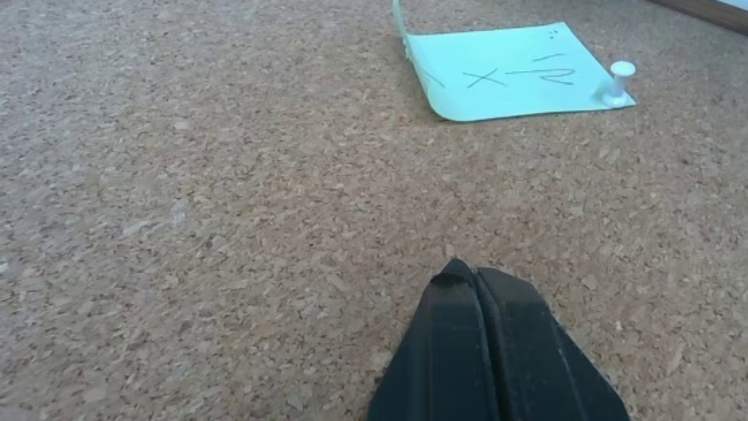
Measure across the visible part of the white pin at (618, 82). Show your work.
True size ≈ 1.4 cm
Edges: (611, 107), (625, 62)
Size in the image = sqrt((625 - 611)^2 + (107 - 62)^2) = 47 px
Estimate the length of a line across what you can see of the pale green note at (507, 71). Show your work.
True size ≈ 6.3 cm
Edges: (406, 55), (605, 87)
Size in the image = sqrt((605 - 406)^2 + (87 - 55)^2) = 202 px
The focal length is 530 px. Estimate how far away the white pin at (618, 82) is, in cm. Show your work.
Distance = focal length * true size / size in the image = 530 * 1.4 / 47 = 15.8 cm
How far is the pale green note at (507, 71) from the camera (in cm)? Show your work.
Distance = focal length * true size / size in the image = 530 * 6.3 / 202 = 16.5 cm
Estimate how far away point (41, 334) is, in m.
0.094
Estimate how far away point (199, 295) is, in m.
0.102
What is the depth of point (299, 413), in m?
0.089
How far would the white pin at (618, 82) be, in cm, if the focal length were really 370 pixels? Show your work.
Distance = focal length * true size / size in the image = 370 * 1.4 / 47 = 11.0 cm
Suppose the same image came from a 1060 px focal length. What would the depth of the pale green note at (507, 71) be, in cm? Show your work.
Distance = focal length * true size / size in the image = 1060 * 6.3 / 202 = 33.1 cm
